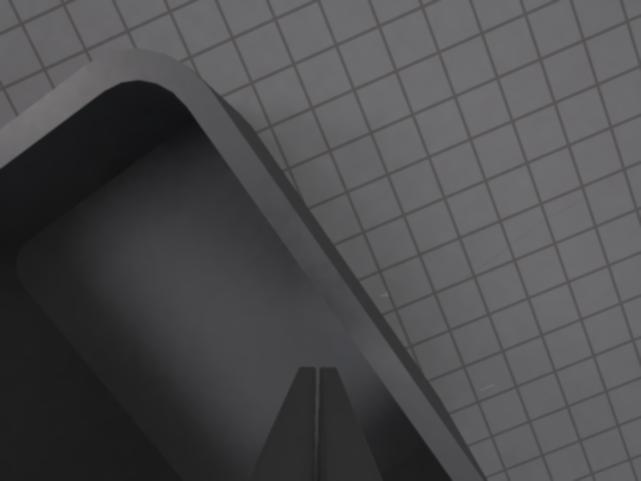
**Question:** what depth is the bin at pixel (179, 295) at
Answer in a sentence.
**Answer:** The camera sees the bin at pixel (179, 295) at a depth of 17.4 cm.

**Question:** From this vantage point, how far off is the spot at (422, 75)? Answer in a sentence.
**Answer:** Relative to the camera, the spot at (422, 75) sits at a depth of 16.6 cm.

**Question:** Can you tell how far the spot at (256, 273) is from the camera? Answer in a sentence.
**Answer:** The camera sees the spot at (256, 273) at a depth of 17.3 cm.

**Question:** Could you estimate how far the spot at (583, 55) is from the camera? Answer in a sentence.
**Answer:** By my estimate, the spot at (583, 55) is 16.5 cm from the camera.

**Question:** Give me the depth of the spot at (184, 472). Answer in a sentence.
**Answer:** The z-distance from the camera to the spot at (184, 472) is 18.6 cm.

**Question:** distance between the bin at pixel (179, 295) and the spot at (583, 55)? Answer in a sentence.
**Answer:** The spot at (583, 55) lies at a distance from the bin at pixel (179, 295) of about 19.4 cm.

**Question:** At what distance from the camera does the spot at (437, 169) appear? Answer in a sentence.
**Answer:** From the viewpoint of this photo, the spot at (437, 169) is 17.1 cm away.

